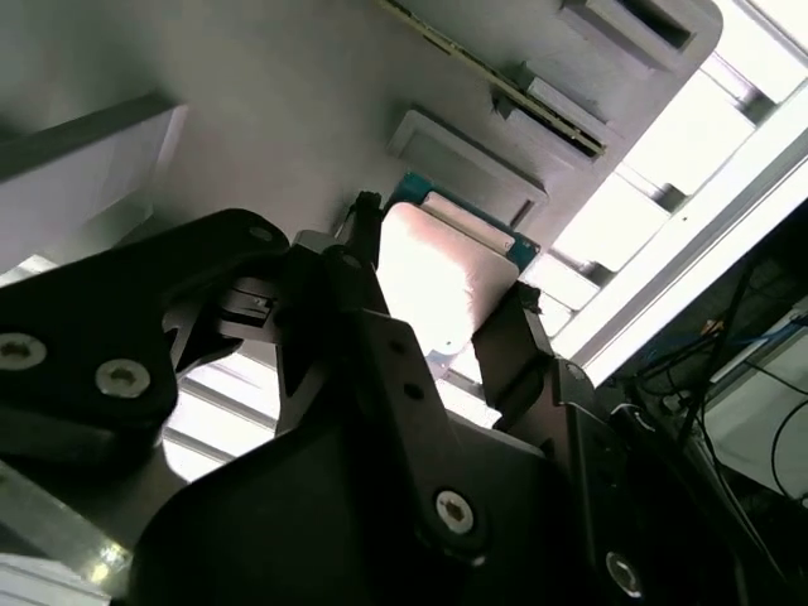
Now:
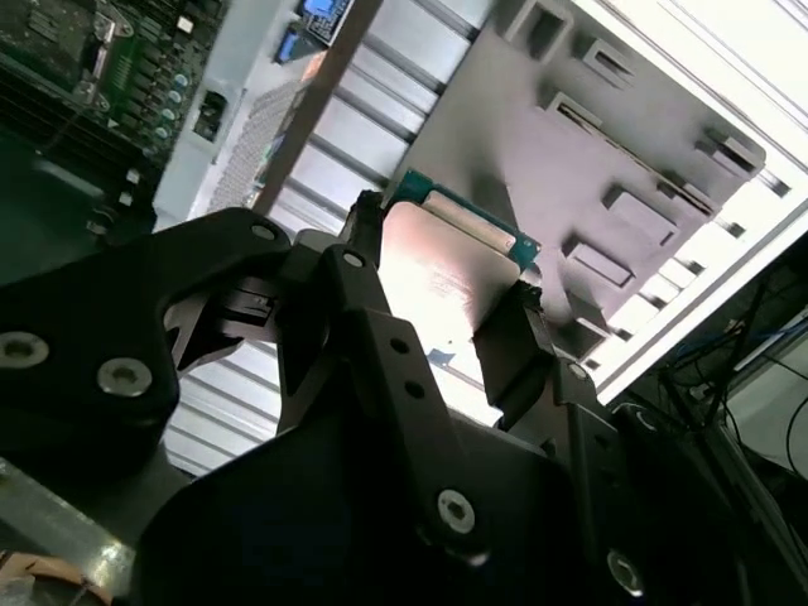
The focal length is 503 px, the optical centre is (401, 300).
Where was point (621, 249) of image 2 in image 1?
hidden
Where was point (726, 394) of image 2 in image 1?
[704, 405]
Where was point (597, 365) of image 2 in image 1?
hidden
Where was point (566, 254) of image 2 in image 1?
hidden
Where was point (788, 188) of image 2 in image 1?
[773, 106]
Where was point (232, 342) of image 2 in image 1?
on the gripper
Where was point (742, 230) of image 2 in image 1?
[683, 197]
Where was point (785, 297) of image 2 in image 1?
[770, 294]
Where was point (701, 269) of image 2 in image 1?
[609, 275]
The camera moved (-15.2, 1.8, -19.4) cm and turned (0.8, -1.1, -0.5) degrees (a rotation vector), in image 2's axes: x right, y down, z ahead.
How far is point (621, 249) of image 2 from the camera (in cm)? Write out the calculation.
Same point in image 1: hidden, so can't triangulate
Depth by eye ≈ 39.1 cm
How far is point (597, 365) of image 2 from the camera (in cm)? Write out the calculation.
Same point in image 1: hidden, so can't triangulate
Depth by eye ≈ 45.9 cm
